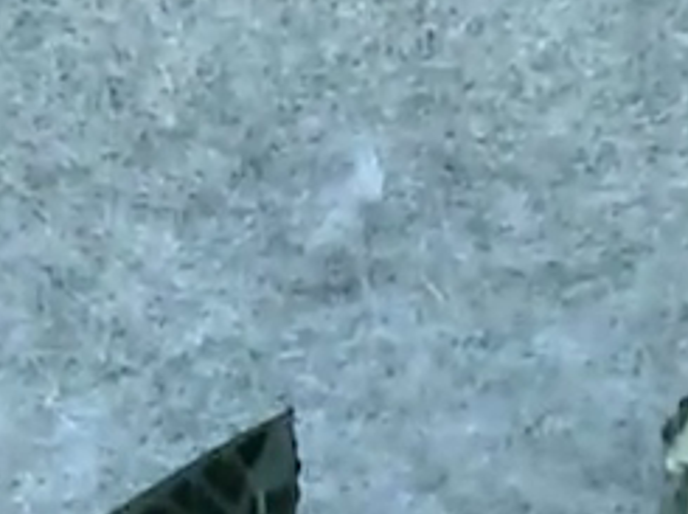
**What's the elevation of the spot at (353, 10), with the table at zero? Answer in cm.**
0.0 centimeters

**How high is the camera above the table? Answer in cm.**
13.6 centimeters

